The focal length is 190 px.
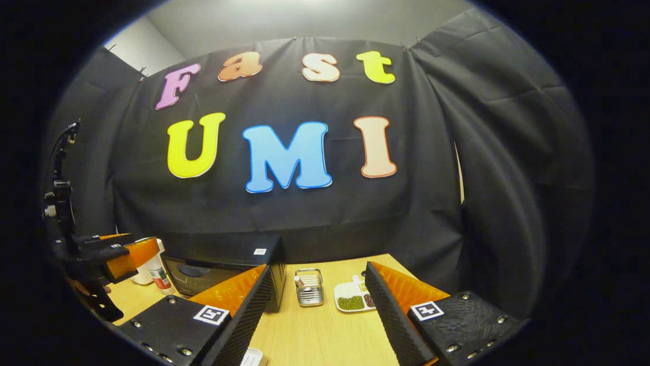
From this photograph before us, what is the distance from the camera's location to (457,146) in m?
0.70

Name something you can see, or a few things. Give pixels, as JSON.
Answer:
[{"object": "bottle", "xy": [159, 275]}, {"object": "small wire basket", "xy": [309, 287]}]

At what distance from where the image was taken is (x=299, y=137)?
2.335ft

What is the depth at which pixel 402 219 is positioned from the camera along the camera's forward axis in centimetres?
74.9

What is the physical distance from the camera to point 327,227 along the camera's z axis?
717 millimetres

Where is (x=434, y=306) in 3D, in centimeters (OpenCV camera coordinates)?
(5.6, 6.8, 6.1)

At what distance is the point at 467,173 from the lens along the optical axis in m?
0.66

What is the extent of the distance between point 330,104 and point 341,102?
4.9cm

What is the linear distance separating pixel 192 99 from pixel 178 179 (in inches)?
18.11

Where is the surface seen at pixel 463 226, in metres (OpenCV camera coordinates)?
(0.676, 0.228, 0.701)

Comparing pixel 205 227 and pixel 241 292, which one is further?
pixel 205 227

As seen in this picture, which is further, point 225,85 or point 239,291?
point 225,85

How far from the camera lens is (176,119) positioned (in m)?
0.65

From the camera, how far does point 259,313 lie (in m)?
0.09

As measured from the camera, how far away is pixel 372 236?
0.73 metres

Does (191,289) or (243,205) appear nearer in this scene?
(191,289)

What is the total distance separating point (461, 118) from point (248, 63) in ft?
3.51

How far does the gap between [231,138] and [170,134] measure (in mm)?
364
